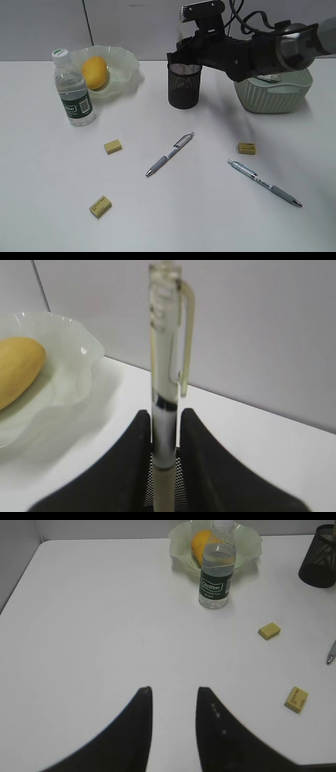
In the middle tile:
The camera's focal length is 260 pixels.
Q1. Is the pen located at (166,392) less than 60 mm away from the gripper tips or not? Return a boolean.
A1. true

